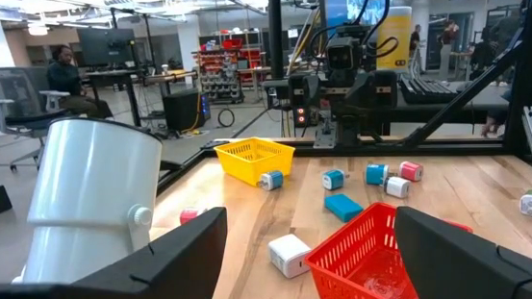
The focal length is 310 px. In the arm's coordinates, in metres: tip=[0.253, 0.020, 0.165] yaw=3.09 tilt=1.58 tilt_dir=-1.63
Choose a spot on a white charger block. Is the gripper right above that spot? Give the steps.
White charger block: pixel (289, 250)
Going straight down, the gripper lands: below the picture
Offset right in the picture ≈ -0.017 m
Offset up in the picture ≈ 0.211 m
Picture right, in the arm's axes = (cos(yaw), sin(yaw)) = (cos(3.09), sin(3.09)) = (-0.999, 0.052)
Picture up, in the arm's axes = (-sin(yaw), cos(yaw)) = (-0.052, -0.999)
Move = offset right × picture right + offset up × picture up = -0.017 × (-0.999, 0.052) + 0.211 × (-0.052, -0.999) = (0.006, -0.212) m
New position = tip + move = (0.253, 0.020) + (0.006, -0.212) = (0.259, -0.192) m
Length of the move = √(0.006² + (-0.212)²) = 0.212 m
Lined up (within 0.02 m)? 0.212 ≥ 0.02, so no
